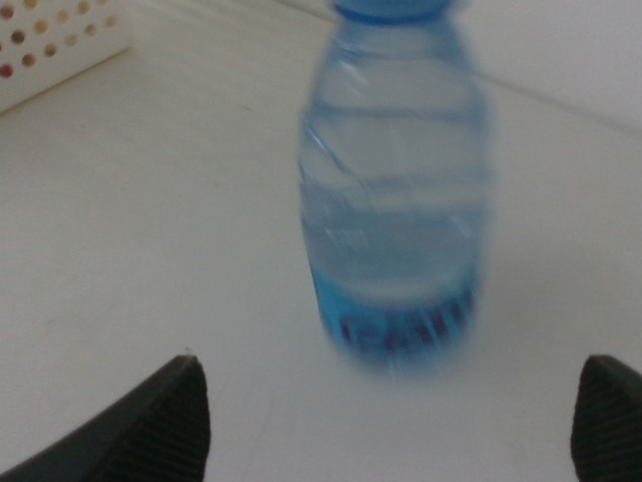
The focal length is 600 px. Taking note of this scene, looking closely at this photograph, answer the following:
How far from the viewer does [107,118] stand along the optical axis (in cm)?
40.9

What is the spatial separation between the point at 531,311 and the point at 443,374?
0.181 feet

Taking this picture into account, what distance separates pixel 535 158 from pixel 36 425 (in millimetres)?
293

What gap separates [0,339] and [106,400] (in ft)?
0.218

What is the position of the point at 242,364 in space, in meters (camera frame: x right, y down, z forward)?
(-0.034, 0.054, 0.267)

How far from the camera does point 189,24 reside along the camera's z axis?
0.495m

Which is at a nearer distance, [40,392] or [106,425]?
[106,425]

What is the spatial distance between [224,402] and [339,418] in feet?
0.158

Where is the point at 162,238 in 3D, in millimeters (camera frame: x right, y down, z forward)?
(-82, -1, 320)

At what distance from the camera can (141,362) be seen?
0.267 m

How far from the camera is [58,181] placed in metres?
0.369

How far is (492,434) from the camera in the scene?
0.786 feet

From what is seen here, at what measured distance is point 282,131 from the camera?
38.0 centimetres

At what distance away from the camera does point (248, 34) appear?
47.6 centimetres

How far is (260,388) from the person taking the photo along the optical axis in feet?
0.848

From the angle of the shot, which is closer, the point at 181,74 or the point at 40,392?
the point at 40,392

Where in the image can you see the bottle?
(392, 201)

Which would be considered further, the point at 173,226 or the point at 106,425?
the point at 173,226
